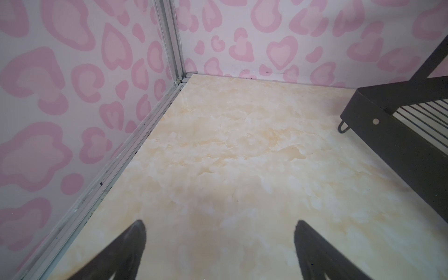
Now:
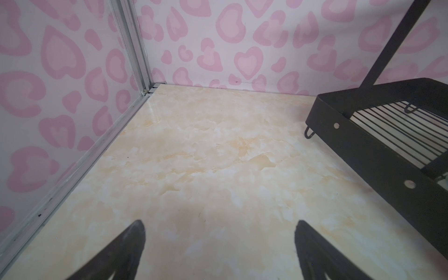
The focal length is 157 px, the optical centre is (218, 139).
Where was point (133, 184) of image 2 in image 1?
[175, 164]
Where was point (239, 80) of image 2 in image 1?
[270, 71]
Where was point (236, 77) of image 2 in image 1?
[267, 67]
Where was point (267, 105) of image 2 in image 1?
[298, 97]
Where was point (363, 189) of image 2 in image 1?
[400, 188]
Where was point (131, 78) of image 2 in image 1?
[167, 68]
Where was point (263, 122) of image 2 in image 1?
[294, 114]
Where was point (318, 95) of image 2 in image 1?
[358, 88]
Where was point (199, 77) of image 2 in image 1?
[229, 67]
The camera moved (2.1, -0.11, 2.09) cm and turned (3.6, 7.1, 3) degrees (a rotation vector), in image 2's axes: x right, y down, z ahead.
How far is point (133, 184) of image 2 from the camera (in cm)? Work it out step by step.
Same point in image 1: (175, 164)
Lens distortion: small
With the camera's turn undone = (175, 164) rotated by (-3.6, -7.1, -3) degrees = (154, 178)
Disparity in x = 154 - 133 = 21 px
Pixels from centre = 154 - 218 = -64 px
Depth = (focal length * move right - pixels from centre * move ahead) / disparity = (157 * 2.1 - (-64) * 2.09) / 21 = (329.7 - (-133.76)) / 21 = 463.46 / 21 = 22.1 cm
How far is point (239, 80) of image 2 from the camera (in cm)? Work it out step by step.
Same point in image 1: (270, 71)
Lens distortion: small
With the camera's turn undone = (270, 71) rotated by (-3.6, -7.1, -3) degrees = (245, 82)
Disparity in x = 245 - 239 = 6 px, too small to triangulate
Estimated depth ~ 44.1 cm
